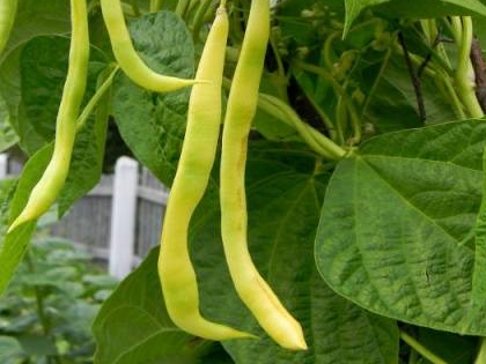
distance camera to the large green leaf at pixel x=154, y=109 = 665 mm
